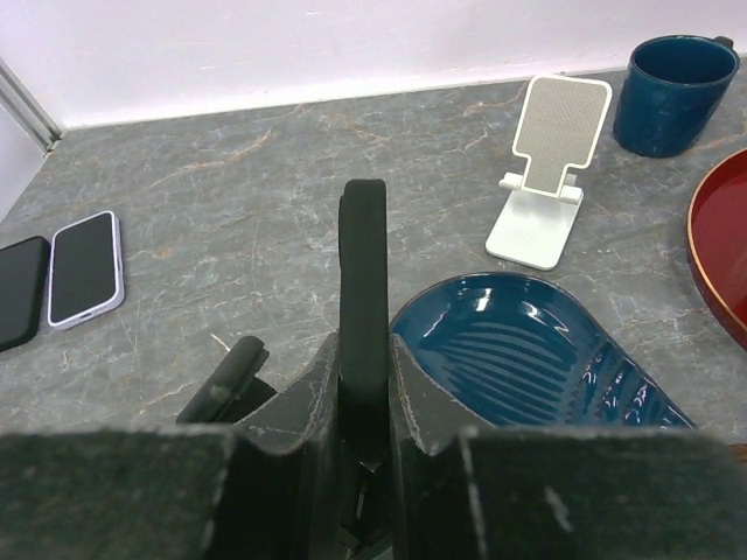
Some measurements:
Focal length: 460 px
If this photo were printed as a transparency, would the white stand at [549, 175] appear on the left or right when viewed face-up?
right
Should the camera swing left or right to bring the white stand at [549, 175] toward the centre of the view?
right
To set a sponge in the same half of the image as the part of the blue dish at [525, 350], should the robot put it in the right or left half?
right
